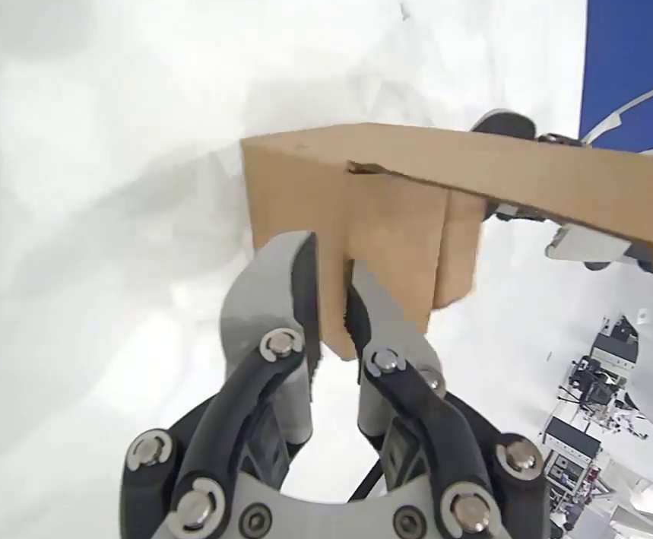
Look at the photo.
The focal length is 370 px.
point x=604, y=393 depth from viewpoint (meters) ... 5.673
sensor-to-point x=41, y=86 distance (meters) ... 0.117
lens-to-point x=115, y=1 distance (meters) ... 0.122
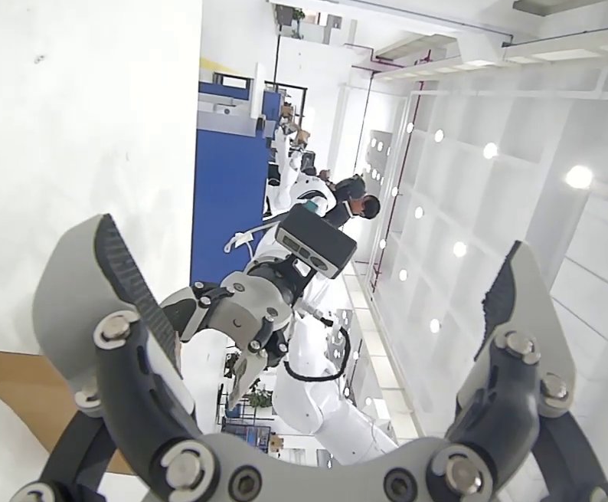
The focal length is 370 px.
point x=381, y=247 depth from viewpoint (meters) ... 7.565
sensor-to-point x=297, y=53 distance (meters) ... 6.485
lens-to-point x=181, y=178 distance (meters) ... 0.596
